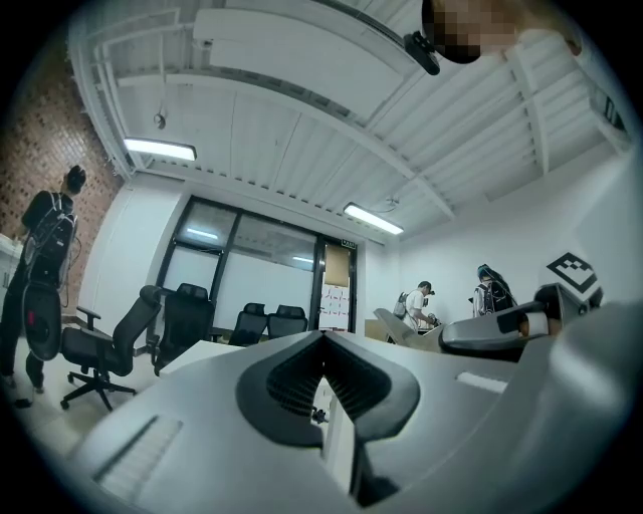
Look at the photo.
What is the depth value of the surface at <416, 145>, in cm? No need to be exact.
133cm
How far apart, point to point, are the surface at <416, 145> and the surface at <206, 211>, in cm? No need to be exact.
312cm
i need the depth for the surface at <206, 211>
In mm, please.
2104mm
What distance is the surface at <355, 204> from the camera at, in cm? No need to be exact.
187cm
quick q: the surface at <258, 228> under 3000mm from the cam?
yes
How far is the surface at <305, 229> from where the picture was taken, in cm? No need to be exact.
288cm
